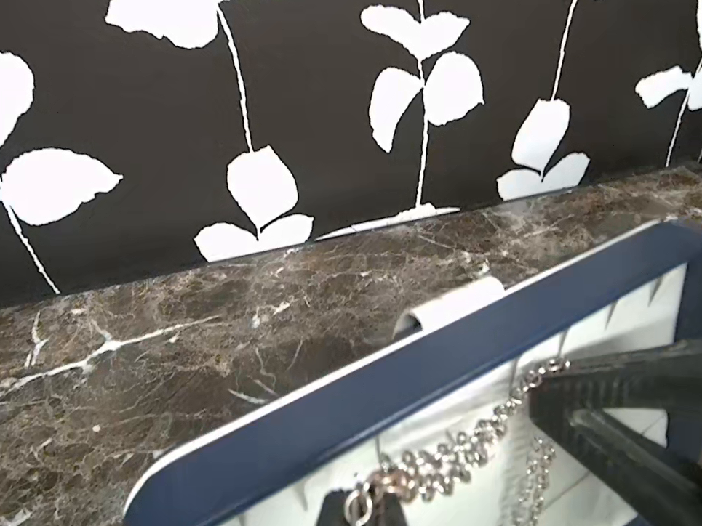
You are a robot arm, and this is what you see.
the depth at the spot at (252,151)?
(A) 32 inches (B) 13 inches (C) 21 inches (D) 9 inches
C
Tell which is farther away: the spot at (695,9) or the spot at (639,325).
(A) the spot at (639,325) (B) the spot at (695,9)
B
Need depth of the spot at (361,205) from the camera.
(A) 24 inches (B) 11 inches
A
